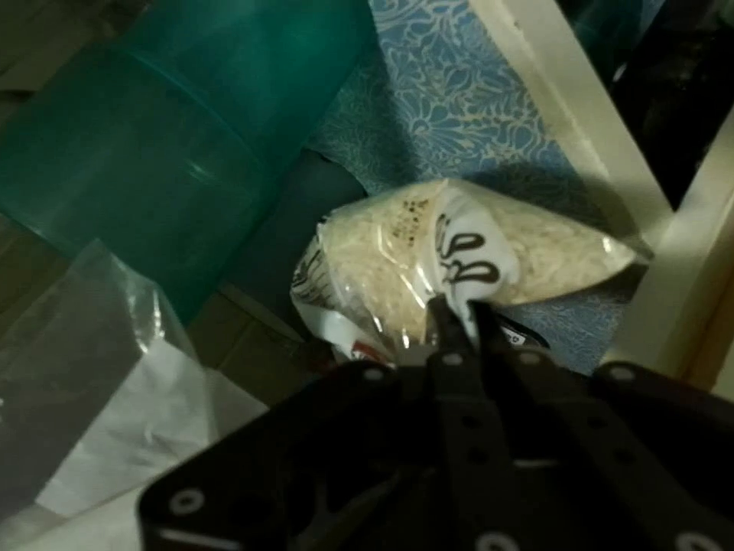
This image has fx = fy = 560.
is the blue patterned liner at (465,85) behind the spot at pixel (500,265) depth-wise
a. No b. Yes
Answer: b
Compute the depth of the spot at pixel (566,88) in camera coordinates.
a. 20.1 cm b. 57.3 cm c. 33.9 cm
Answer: a
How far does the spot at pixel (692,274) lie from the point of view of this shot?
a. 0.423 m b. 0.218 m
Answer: b
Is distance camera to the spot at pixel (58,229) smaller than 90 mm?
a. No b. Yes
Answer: a
